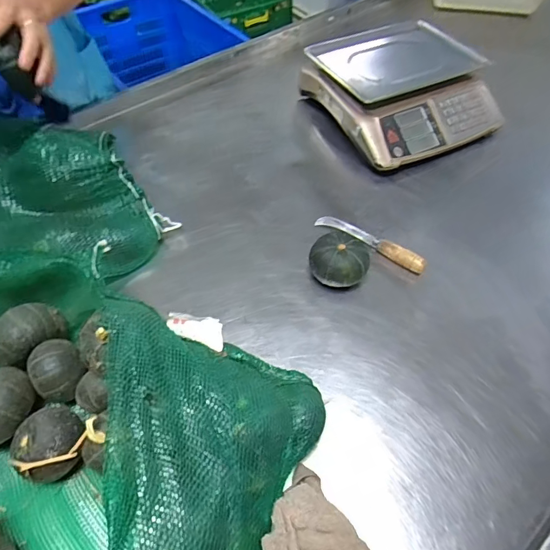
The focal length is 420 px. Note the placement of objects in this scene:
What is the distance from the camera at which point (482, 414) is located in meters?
0.573

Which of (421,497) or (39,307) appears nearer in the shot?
(421,497)

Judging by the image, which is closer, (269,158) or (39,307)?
(39,307)

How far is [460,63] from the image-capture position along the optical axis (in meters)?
0.881

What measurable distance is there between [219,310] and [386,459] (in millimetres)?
324

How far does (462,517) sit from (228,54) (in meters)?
1.045

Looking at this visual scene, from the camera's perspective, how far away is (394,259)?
71.6 cm

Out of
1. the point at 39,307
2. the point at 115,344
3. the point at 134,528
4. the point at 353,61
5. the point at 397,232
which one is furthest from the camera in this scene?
the point at 353,61

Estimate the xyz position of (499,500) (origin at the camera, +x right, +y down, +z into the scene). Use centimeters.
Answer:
(27.2, 27.3, 51.4)

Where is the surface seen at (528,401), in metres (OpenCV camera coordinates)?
(0.350, 0.175, 0.586)

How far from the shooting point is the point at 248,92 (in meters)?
1.015

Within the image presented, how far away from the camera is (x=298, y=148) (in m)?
0.932

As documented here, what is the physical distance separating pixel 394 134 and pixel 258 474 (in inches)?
26.34

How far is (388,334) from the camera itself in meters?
0.648

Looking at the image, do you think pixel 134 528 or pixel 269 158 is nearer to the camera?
pixel 134 528

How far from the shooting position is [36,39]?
0.580 metres

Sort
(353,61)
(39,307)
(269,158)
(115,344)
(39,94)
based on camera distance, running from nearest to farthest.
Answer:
(115,344) < (39,307) < (39,94) < (269,158) < (353,61)

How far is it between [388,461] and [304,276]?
30.7 cm

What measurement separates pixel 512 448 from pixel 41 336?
63.2 centimetres

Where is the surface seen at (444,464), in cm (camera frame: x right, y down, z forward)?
(21.5, 23.9, 53.6)

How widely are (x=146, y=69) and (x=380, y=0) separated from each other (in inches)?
32.07

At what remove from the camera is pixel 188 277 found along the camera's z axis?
72.0 centimetres

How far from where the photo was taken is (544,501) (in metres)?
0.513
